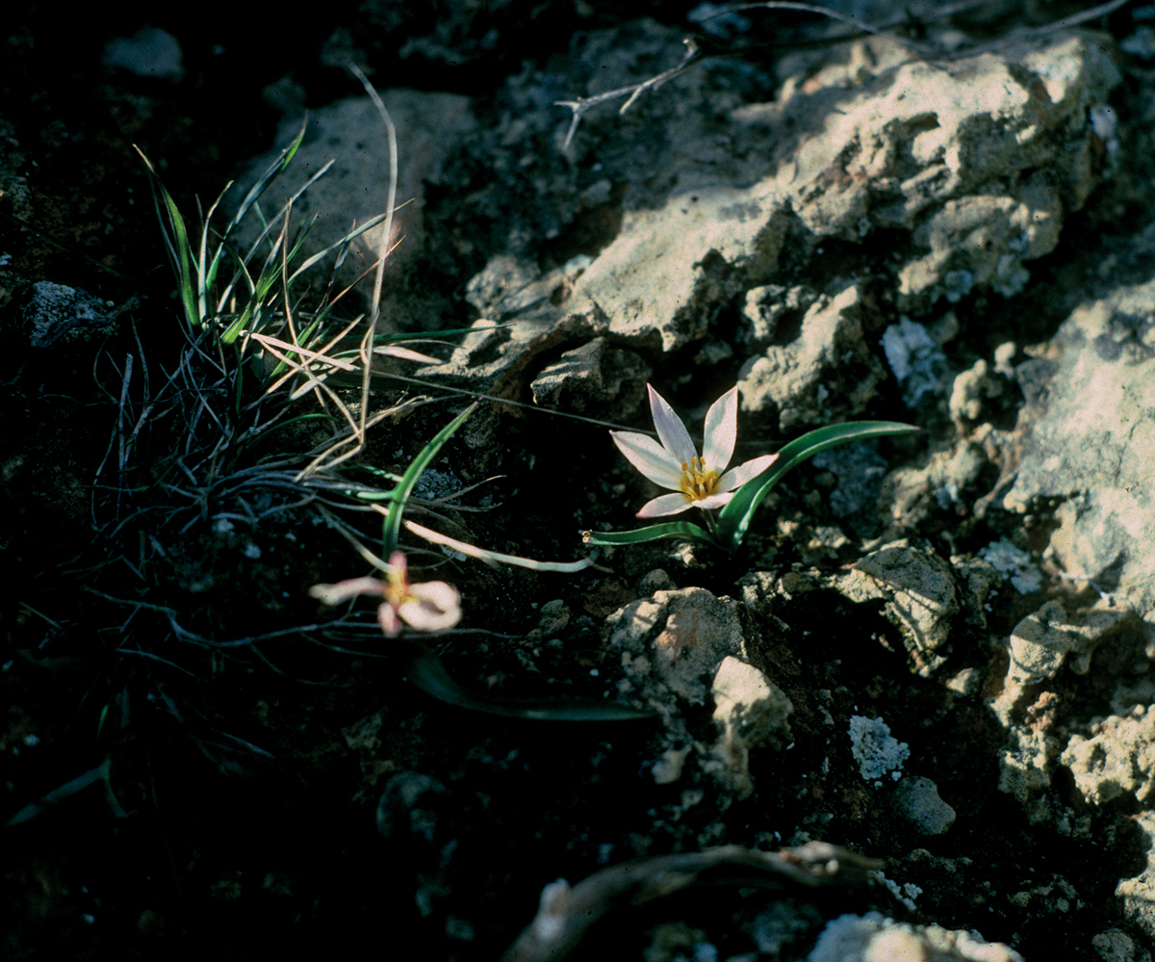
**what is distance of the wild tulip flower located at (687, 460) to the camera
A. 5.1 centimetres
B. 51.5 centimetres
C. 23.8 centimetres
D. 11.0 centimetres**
C.

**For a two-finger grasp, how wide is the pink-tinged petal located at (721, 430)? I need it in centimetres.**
0.8 centimetres

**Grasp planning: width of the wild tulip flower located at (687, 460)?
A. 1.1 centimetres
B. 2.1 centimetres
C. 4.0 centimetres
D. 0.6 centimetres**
C.

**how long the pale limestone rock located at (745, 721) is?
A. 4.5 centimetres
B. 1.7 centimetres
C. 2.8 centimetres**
C.

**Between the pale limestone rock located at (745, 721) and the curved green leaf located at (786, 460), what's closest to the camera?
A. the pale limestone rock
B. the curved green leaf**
A.

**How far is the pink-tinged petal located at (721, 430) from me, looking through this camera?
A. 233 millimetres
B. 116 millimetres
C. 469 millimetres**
A.

